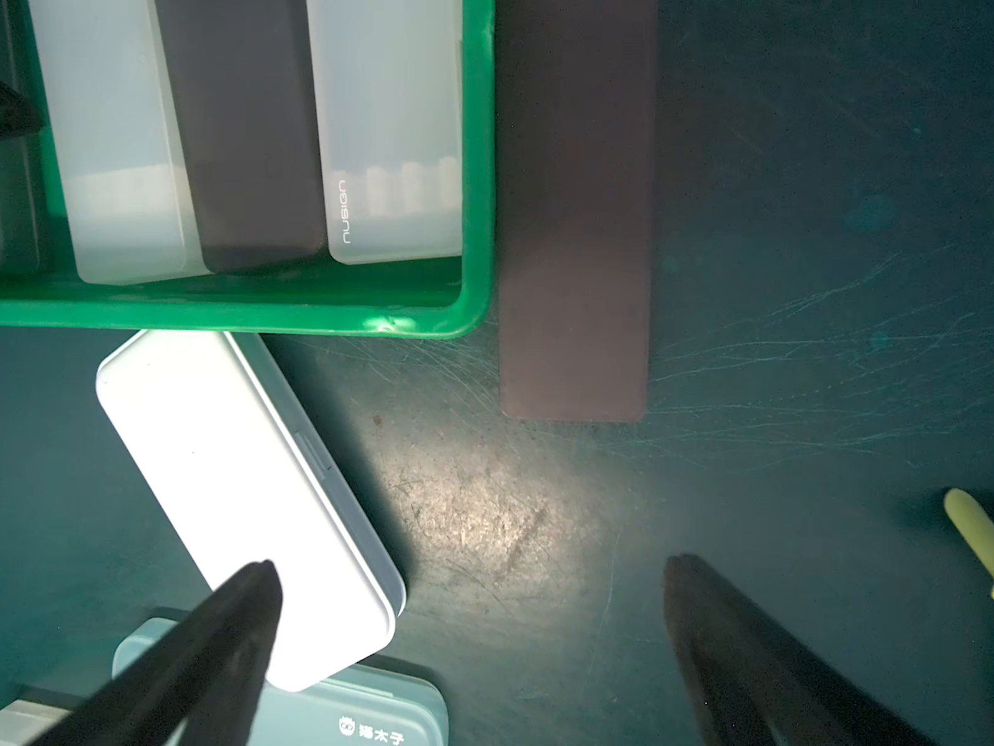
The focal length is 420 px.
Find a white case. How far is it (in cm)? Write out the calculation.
Pixel: (197, 397)
Opposite edges: (180, 538), (326, 451)
Size in pixels = √((326 - 180)² + (538 - 451)²) = 170 px
True size ≈ 9.3 cm
Distance from the camera = focal length · true size / size in pixels = 420 · 9.3 / 170 = 23.0 cm
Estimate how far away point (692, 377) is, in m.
0.206
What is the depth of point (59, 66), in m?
0.209
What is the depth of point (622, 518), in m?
0.220
